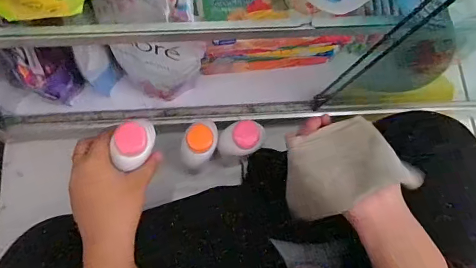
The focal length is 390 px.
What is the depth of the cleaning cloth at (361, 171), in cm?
39.3
